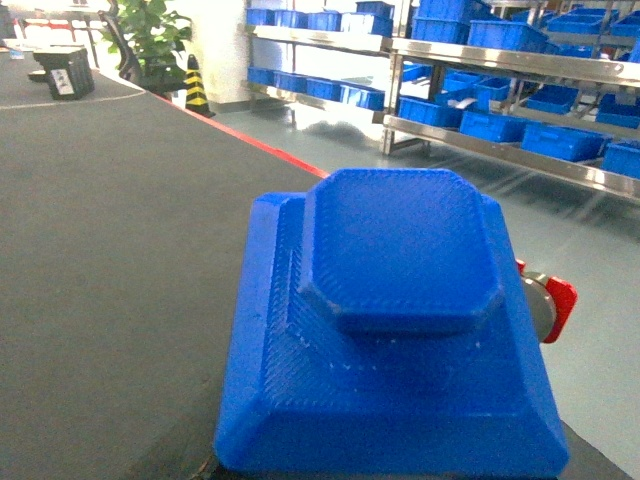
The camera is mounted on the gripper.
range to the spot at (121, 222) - 582 mm
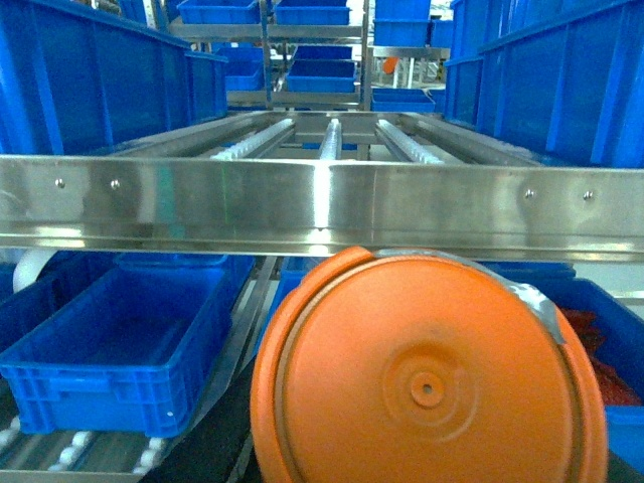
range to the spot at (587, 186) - 368 mm
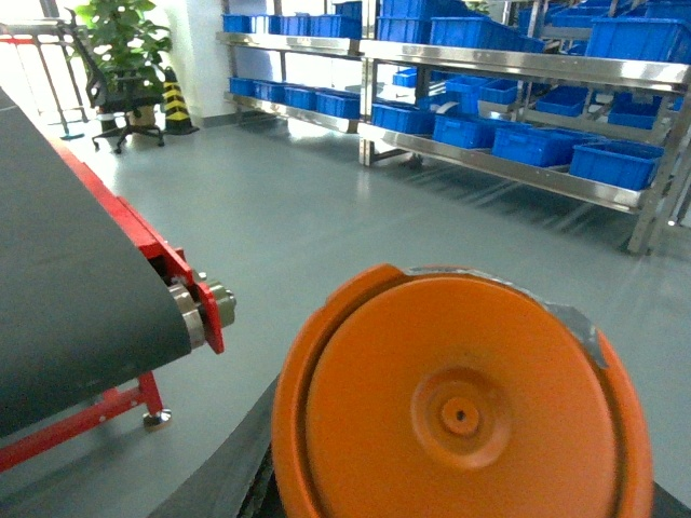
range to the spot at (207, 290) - 518 mm
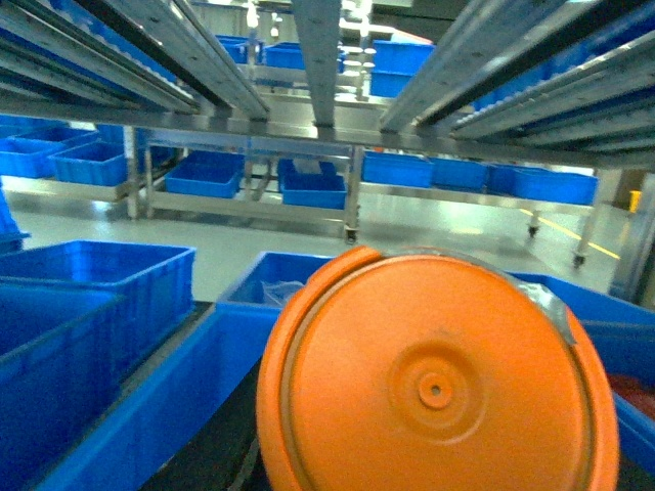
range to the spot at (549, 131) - 742 mm
